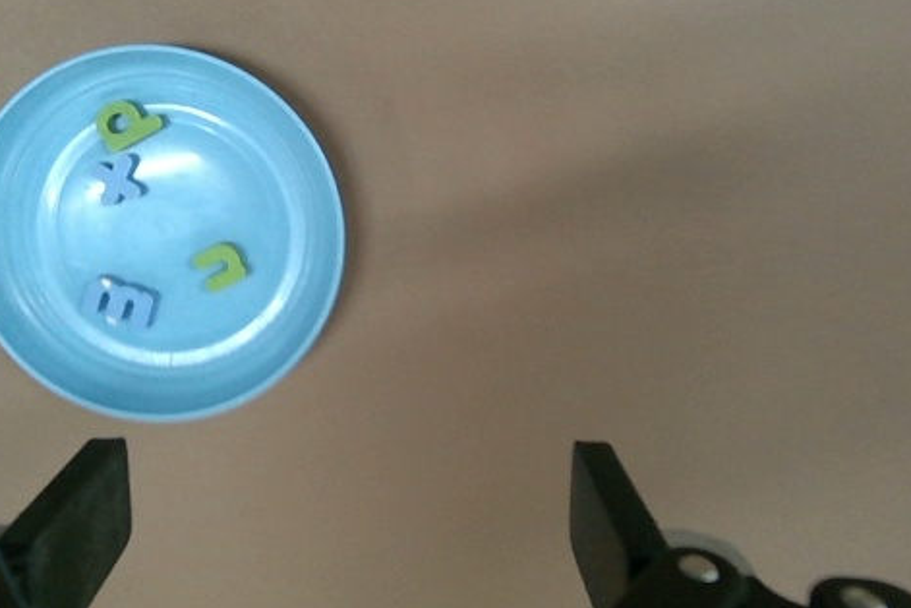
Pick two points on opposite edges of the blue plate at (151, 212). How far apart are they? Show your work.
Real size ≈ 20.0 cm
Edges: (151, 47), (151, 419)
Size in the image = 419 − 47 = 372 px
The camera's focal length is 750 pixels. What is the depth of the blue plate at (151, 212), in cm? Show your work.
Distance from the camera = focal length × real size / size in the image = 750 × 20.0 / 372 = 40.3 cm
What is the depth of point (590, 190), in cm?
42.5
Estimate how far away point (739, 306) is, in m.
0.440
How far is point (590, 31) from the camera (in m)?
0.413
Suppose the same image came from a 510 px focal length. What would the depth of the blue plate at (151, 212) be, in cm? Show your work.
Distance from the camera = focal length × real size / size in the image = 510 × 20.0 / 372 = 27.4 cm
